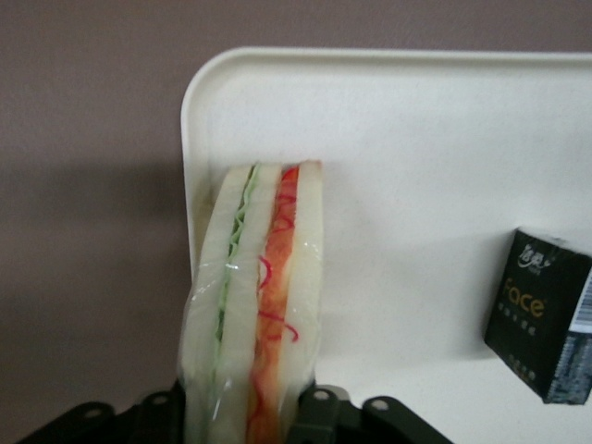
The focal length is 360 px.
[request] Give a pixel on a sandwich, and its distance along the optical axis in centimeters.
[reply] <254, 305>, 11 centimeters
